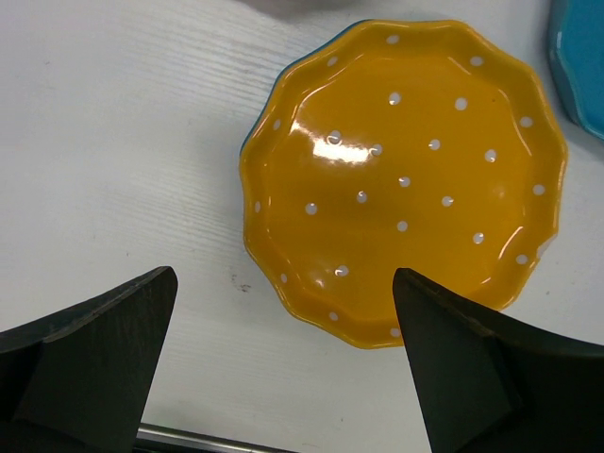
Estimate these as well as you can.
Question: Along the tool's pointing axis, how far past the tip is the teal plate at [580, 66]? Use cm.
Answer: 14.2cm ahead.

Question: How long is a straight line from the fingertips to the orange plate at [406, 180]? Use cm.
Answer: Estimated at 11.6cm.

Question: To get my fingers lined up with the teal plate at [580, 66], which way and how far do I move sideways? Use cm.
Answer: Roughly 18.0cm to the right.

